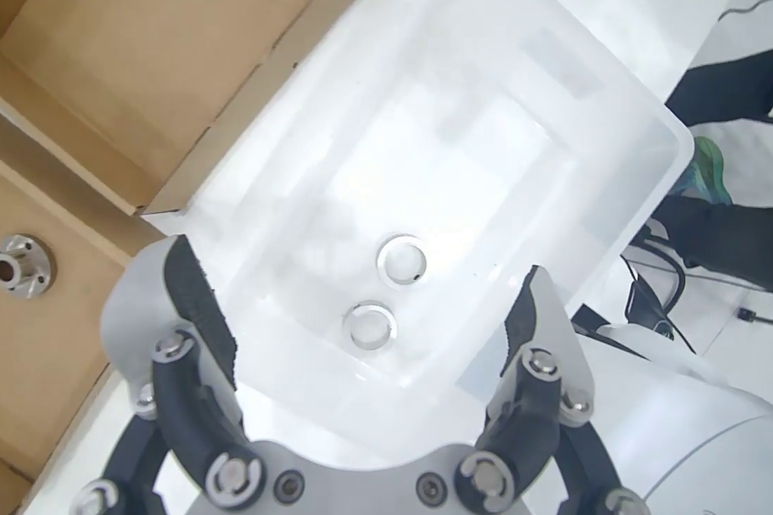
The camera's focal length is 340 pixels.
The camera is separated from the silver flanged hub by 264 millimeters.
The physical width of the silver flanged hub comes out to 54 millimeters.
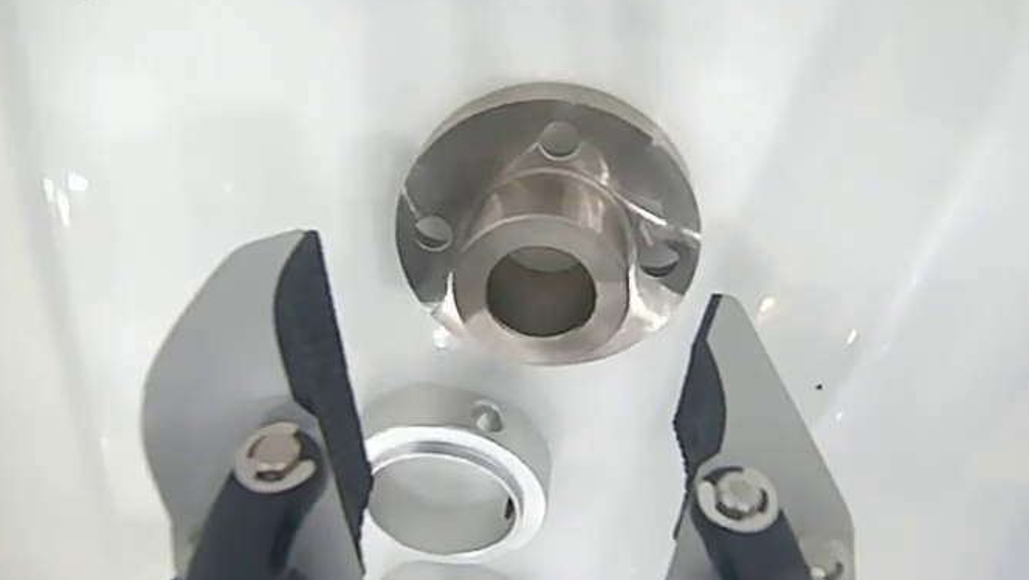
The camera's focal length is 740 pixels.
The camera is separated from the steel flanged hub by 119 millimeters.
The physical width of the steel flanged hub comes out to 51 millimeters.
